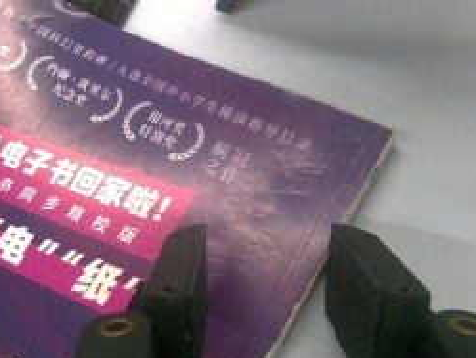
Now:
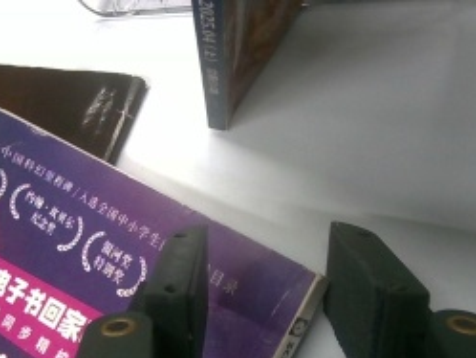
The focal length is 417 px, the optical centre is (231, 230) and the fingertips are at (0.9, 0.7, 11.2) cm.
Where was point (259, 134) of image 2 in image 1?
[265, 17]
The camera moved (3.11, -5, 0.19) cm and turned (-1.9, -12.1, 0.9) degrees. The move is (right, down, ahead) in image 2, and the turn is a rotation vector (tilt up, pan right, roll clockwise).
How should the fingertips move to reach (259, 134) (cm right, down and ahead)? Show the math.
In image 1: (265, 17)
Lens distortion: small
Corrected for the turn = (265, 17) rotated by (1.9, 12.1, -0.9) degrees = (354, -11)
Disparity in y = -11 - 134 = -145 px
Pixels from centre = -11 - 230 = -241 px
Depth = (focal length * move down - pixels from centre * move ahead) / disparity = (417 * (-5) - (-241) * 0.19) / (-145) = (-2085 - (-45.79)) / (-145) = -2039.21 / (-145) = 14.1 cm
Right of the camera = (x - centre x) * depth / focal length = (259 - 231) * 14.1 / 417 = 0.9 cm
Down from the camera = (y - centre y) * depth / focal length = (134 - 230) * 14.1 / 417 = -3.2 cm
From the fingertips = (right, down, depth) - fingertips = (0.9, -3.2, 14.1) - (0.9, 0.7, 11.2) = (0.0, -3.9, 2.9) cm
If I closed now, would that point be between the fingertips? no
